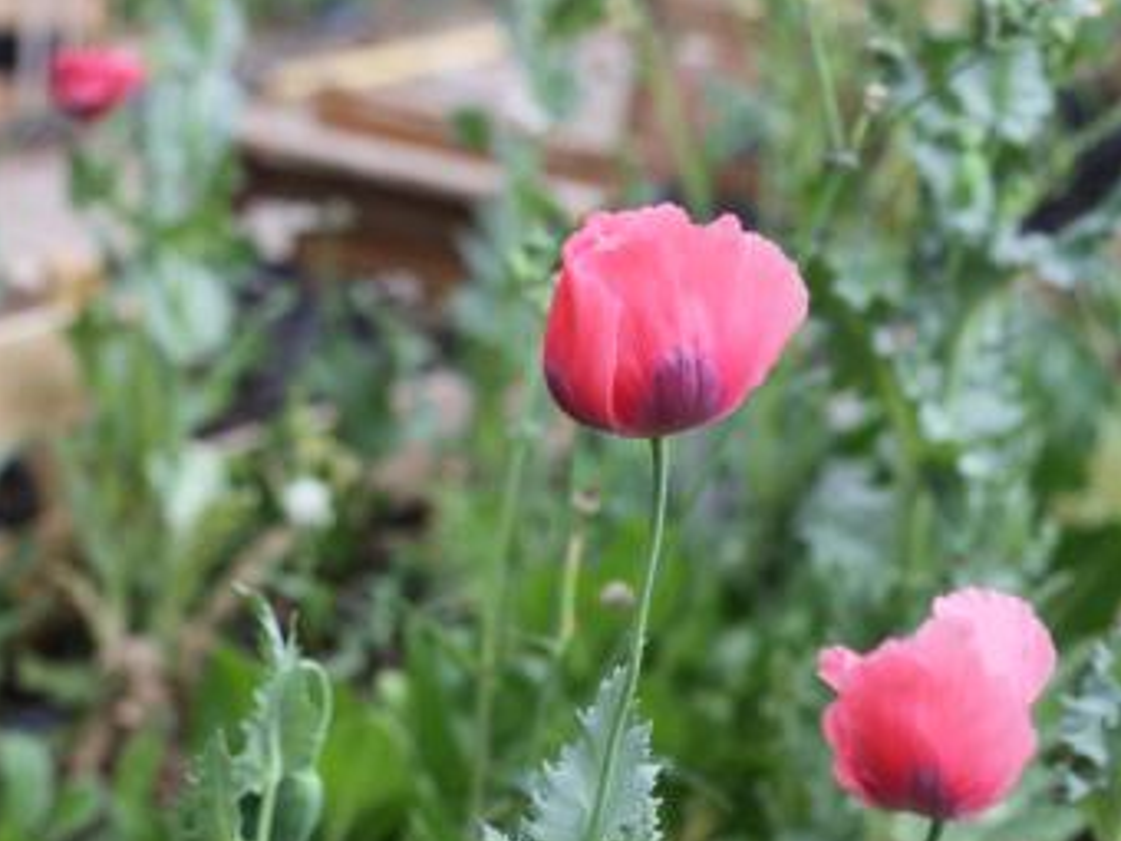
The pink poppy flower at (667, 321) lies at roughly 0.850 meters from the camera.
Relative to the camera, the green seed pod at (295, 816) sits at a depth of 1.011 meters.
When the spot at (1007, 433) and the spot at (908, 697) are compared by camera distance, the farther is the spot at (1007, 433).
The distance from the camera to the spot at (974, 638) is 0.869 meters.
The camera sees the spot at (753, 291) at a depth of 0.858 meters.
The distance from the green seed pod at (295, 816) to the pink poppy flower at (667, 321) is 0.245 meters.
